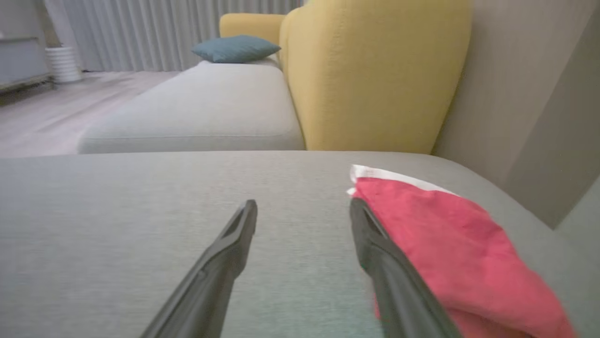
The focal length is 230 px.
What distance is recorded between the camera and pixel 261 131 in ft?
1.899

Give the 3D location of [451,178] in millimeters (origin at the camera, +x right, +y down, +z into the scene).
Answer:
(246, -16, 375)

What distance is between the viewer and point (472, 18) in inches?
18.02

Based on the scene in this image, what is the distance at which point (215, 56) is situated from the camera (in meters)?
1.403

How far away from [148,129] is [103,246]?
434 mm

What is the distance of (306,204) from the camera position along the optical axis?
0.271 metres

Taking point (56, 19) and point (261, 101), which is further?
point (56, 19)

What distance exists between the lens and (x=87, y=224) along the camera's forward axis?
227mm

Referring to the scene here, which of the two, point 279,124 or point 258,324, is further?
point 279,124

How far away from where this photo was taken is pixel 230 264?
0.077 metres

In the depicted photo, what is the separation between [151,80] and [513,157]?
3332mm

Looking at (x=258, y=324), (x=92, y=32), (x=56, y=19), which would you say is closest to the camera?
(x=258, y=324)

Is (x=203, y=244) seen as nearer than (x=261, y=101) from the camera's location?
Yes

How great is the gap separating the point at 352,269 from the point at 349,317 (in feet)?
0.134

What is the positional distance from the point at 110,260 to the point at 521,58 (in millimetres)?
638

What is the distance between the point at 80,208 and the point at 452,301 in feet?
1.159

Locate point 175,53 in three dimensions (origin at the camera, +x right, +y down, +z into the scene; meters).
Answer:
(-1.737, -1.868, 3.138)

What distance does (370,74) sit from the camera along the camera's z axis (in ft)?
1.474

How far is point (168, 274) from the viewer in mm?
187

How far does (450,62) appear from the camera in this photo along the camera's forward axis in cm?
45.2

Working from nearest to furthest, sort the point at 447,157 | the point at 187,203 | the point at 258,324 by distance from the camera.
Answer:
1. the point at 258,324
2. the point at 187,203
3. the point at 447,157

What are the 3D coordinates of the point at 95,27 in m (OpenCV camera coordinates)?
(-2.688, -2.100, 2.858)

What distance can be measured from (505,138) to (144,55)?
4.085m
